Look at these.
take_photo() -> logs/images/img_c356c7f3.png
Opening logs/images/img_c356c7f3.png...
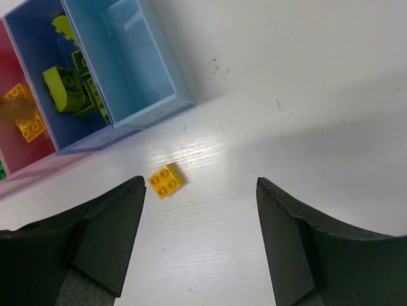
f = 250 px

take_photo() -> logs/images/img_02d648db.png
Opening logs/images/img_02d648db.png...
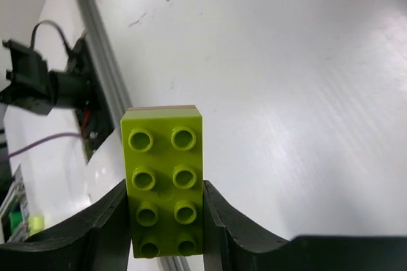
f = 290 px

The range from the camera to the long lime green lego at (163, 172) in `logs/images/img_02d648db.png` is 11.8 centimeters.
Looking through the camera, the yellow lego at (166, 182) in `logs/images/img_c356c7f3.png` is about 30.1 centimeters away.
